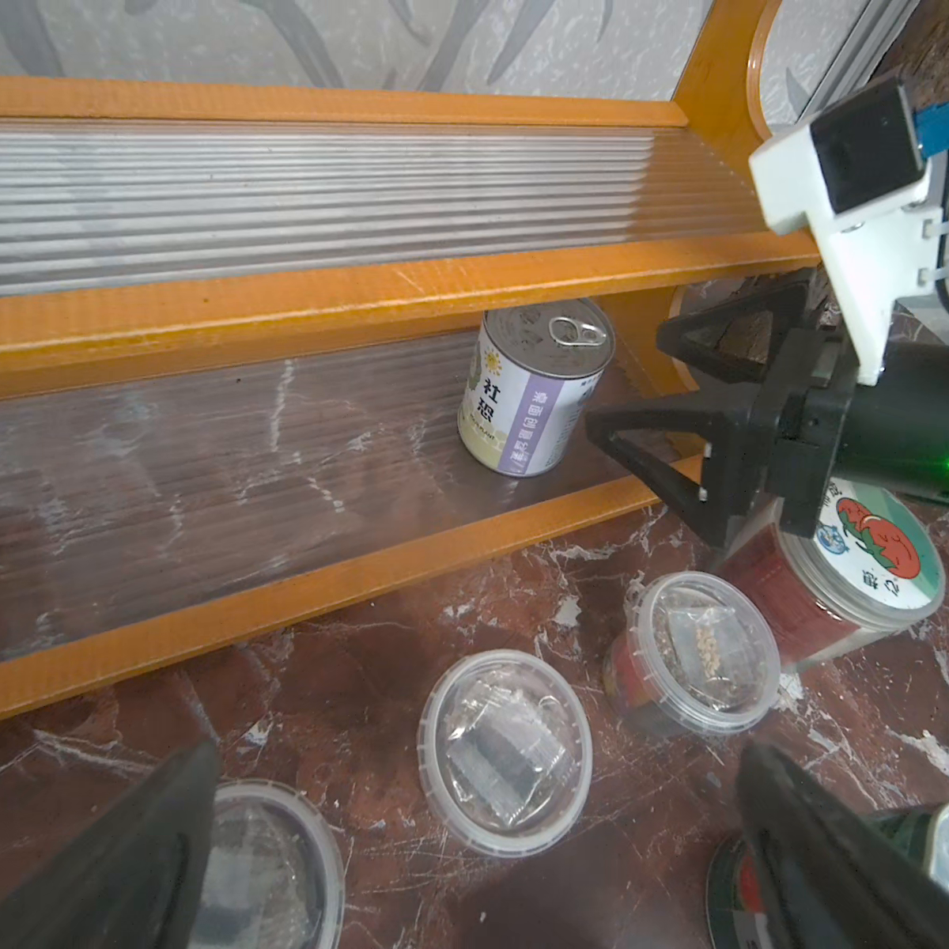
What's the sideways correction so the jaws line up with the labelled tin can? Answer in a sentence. The sideways correction needed to align the end effector with the labelled tin can is 3.2cm right.
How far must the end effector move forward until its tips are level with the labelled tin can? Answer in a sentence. Counting only the direction the gripper points, the labelled tin can is ahead of the jaw tips by 20.8cm.
